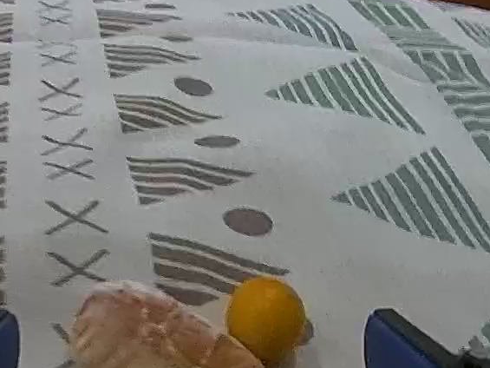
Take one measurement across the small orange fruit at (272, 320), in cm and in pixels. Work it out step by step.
Physical size ≈ 2.5 cm
Edge pixels: (235, 289), (298, 343)
Apparent size = √((298 - 235)² + (343 - 289)²) = 83 px
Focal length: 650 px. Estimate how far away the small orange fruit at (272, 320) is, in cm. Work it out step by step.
Distance = focal length × physical size / apparent size = 650 × 2.5 / 83 = 19.6 cm
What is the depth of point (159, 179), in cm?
24.3
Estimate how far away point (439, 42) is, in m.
0.40
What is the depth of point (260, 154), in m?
0.27
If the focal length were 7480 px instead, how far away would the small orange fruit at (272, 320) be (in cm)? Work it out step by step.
Distance = focal length × physical size / apparent size = 7480 × 2.5 / 83 = 225.3 cm
